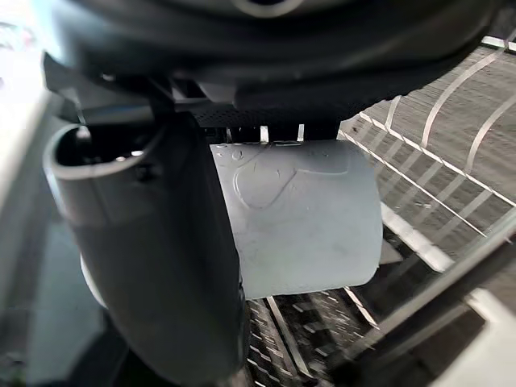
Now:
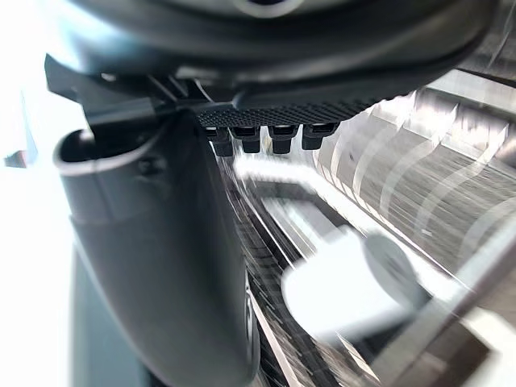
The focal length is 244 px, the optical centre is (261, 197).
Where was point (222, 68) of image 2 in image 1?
on the gripper
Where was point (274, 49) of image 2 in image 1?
on the gripper
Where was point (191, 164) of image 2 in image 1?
on the gripper
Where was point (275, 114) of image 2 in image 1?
on the gripper
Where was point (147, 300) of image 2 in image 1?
on the gripper
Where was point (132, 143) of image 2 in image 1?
on the gripper
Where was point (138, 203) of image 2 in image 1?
on the gripper
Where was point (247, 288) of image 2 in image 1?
on the gripper
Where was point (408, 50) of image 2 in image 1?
on the gripper
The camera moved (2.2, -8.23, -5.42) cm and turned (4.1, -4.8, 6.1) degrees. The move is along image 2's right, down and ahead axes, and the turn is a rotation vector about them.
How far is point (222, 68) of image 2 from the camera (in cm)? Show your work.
Same point in image 1: it moves with the camera, so can't triangulate
Estimated depth: about 4.6 cm
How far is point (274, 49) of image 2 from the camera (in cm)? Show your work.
Same point in image 1: it moves with the camera, so can't triangulate
Estimated depth: about 4.3 cm
